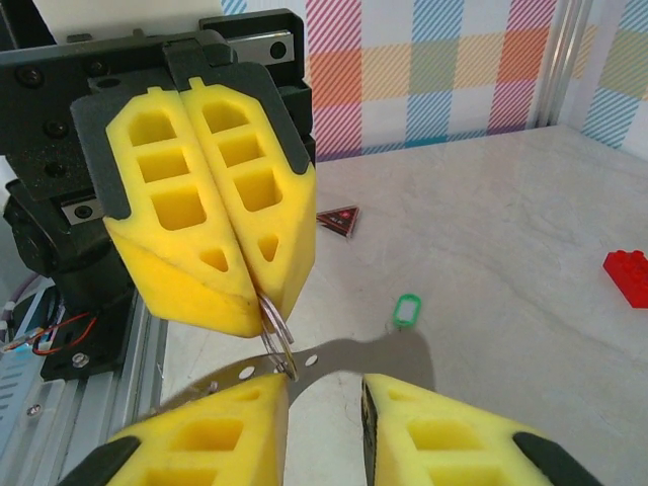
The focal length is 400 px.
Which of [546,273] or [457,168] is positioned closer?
[546,273]

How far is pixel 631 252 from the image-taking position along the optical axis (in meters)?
0.44

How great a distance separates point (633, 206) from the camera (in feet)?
1.69

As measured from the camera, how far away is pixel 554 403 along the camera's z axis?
307 mm

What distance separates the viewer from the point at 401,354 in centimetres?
35.3

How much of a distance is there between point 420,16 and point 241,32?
61.1cm

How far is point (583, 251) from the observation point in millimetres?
448

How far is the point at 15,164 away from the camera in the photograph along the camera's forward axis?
116 millimetres

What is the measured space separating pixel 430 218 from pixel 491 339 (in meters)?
0.20

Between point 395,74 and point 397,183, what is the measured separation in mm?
216

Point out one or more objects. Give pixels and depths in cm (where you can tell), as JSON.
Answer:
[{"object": "mint green key", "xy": [405, 311], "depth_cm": 38.9}, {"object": "thin silvery ring", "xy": [274, 322]}]

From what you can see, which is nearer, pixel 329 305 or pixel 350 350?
pixel 350 350

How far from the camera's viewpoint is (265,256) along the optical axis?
3.63 inches

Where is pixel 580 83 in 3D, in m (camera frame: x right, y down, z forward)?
(0.470, -0.289, 0.708)

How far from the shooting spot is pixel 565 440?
0.28 metres

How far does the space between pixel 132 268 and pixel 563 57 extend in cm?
86.0

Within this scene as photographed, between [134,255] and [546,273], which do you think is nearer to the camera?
[134,255]

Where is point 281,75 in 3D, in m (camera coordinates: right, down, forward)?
(-0.014, -0.063, 0.149)
